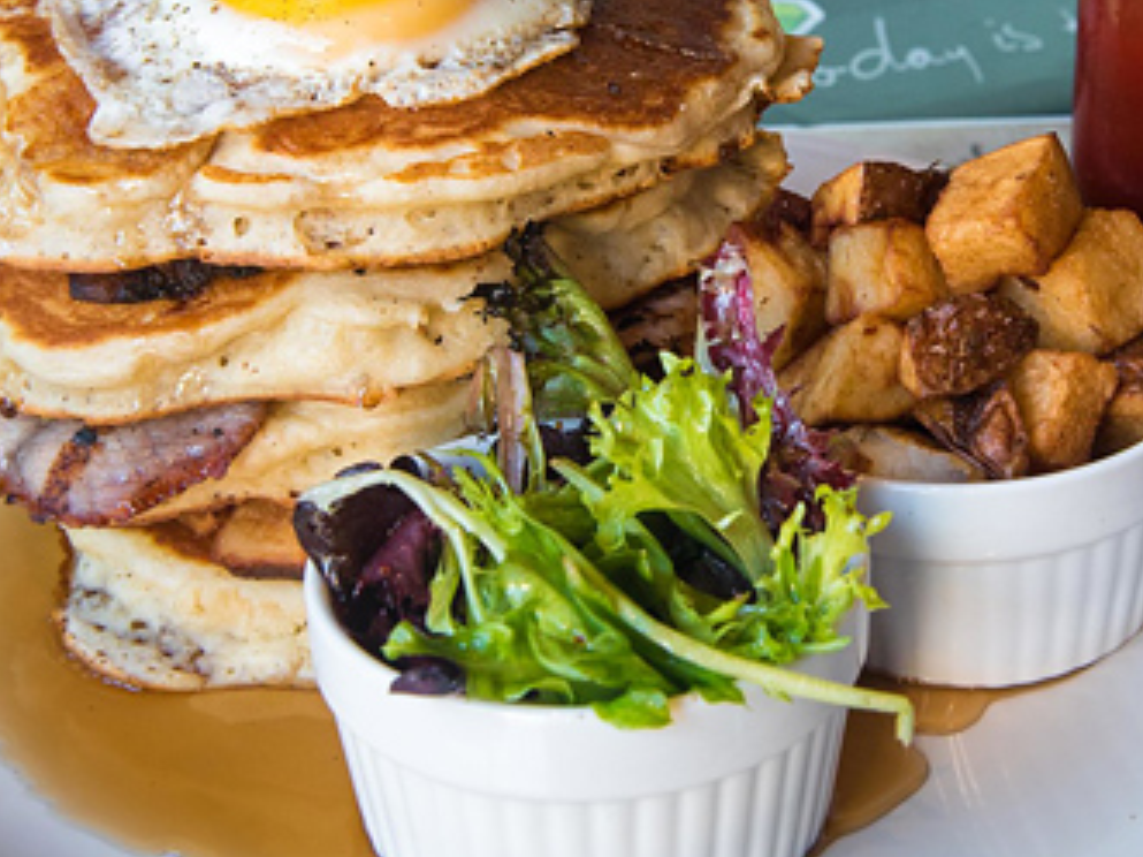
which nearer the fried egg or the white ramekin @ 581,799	the white ramekin
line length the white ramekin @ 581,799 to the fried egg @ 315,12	14.4cm
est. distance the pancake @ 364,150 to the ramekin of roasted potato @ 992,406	10.9cm
